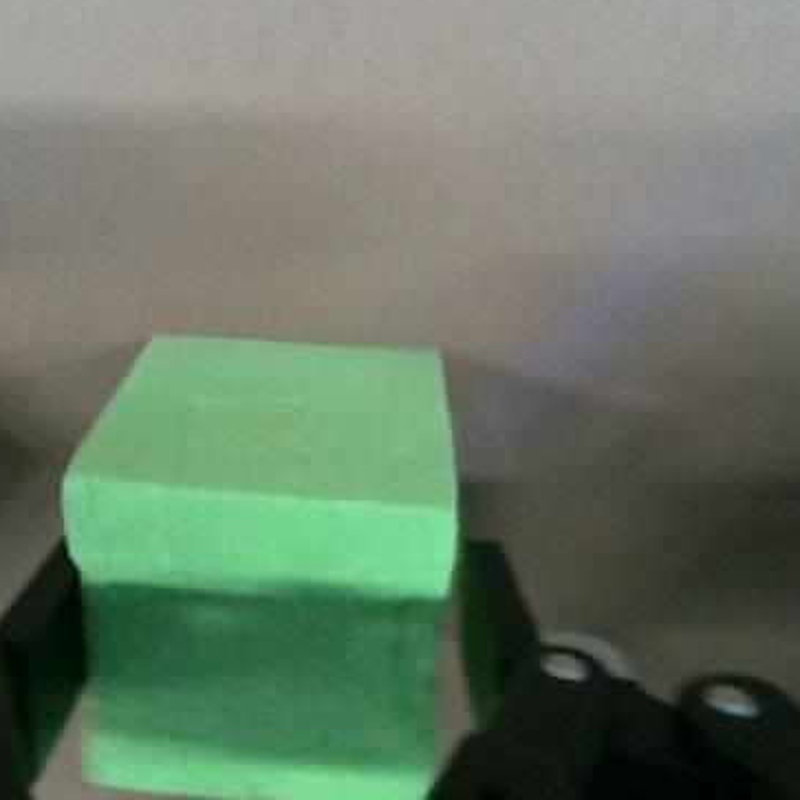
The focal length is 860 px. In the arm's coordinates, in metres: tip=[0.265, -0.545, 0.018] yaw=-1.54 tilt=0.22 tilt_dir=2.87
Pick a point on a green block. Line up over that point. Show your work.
Green block: pixel (263, 560)
Spot straight below the gripper: (281, 603)
Gap right in the image ≈ 0.002 m
Gap up in the image ≈ 0.029 m
Image right, in the arm's axes = (cos(yaw), sin(yaw)) = (cos(-1.54), sin(-1.54)) = (0.031, -1.000)
Image up, in the arm's axes = (-sin(yaw), cos(yaw)) = (1.000, 0.031)
Move = gap right * image right + gap up * image up = 0.002 * (0.031, -1.000) + 0.029 * (1.000, 0.031) = (0.029, -0.001) m
Goal = tip + move = (0.265, -0.545) + (0.029, -0.001) = (0.294, -0.546) m
Length of the move = sqrt(0.029^2 + (-0.001)^2) = 0.029 m
Lined up before moving (within 0.02 m)? 0.029 >= 0.02, so no
